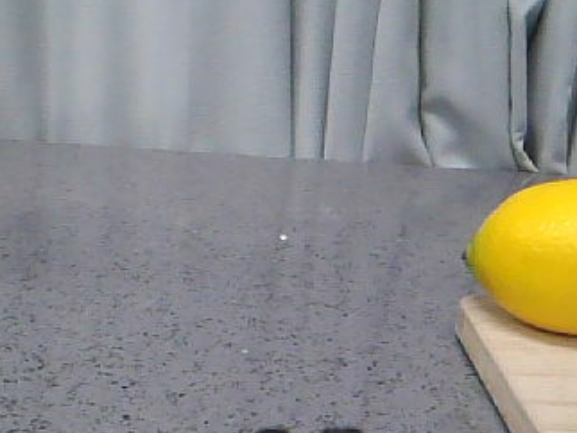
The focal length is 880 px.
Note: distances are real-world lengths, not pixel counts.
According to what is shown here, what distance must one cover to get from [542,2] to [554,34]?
0.092 feet

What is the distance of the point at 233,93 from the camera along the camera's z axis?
699mm

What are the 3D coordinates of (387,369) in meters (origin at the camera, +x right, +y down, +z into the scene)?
(0.042, 0.065, 0.372)

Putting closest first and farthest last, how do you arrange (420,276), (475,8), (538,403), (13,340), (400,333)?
(538,403) < (13,340) < (400,333) < (420,276) < (475,8)

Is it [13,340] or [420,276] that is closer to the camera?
[13,340]

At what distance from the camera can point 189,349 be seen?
37.6 cm

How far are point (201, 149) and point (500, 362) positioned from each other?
41.2cm

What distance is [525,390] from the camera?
0.325 meters

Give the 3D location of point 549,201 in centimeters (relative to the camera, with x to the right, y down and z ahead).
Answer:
(10.8, -0.6, 36.3)

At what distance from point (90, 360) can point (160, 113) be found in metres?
0.372

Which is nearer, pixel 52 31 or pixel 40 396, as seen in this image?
pixel 40 396

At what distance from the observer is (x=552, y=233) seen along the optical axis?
35.1 cm

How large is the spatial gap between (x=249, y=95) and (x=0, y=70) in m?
0.188

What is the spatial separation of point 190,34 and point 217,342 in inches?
14.09

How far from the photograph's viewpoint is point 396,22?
67.6cm

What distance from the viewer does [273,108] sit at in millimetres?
706

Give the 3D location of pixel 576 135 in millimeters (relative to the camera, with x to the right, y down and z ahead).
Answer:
(238, -67, 729)

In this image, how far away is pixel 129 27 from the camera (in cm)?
69.0

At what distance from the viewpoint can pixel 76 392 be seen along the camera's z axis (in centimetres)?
33.5

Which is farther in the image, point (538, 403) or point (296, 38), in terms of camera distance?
point (296, 38)

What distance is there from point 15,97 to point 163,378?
405 mm

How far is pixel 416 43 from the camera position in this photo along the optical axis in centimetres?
69.9

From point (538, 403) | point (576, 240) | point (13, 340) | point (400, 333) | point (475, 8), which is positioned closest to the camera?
point (538, 403)
